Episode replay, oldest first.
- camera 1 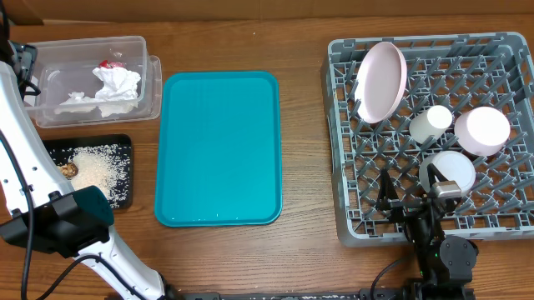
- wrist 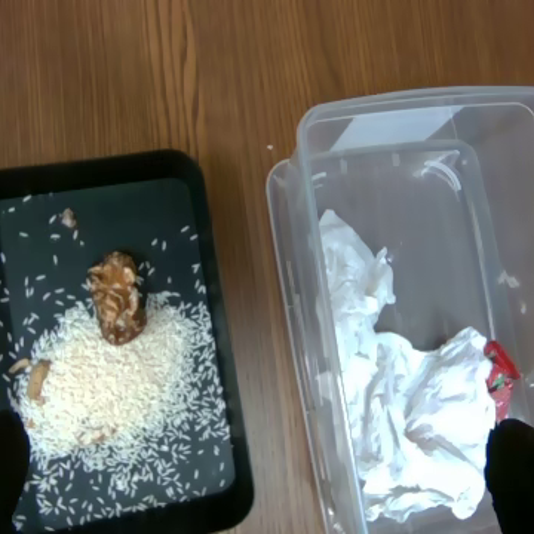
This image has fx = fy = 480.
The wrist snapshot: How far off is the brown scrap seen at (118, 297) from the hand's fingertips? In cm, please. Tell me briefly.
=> I'd put it at 28.0 cm.
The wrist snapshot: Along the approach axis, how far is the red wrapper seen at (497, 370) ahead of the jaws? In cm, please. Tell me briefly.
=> The red wrapper seen at (497, 370) is 22.1 cm ahead.
